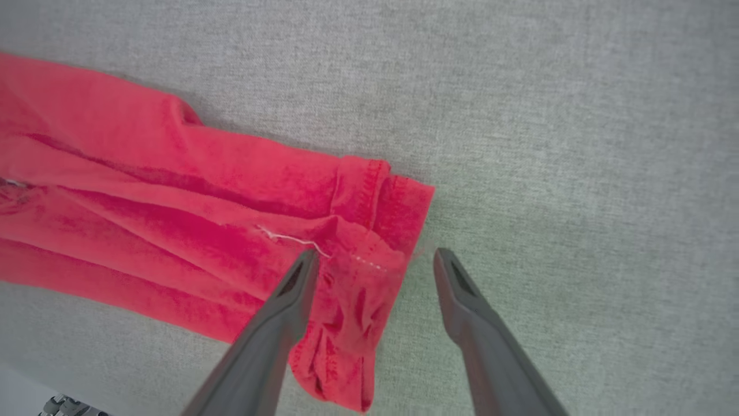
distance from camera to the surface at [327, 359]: 125 mm
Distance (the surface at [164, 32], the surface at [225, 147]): 81 mm
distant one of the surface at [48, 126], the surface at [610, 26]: the surface at [48, 126]
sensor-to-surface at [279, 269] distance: 127 mm
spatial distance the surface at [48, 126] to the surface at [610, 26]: 280 mm
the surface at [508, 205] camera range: 126 mm
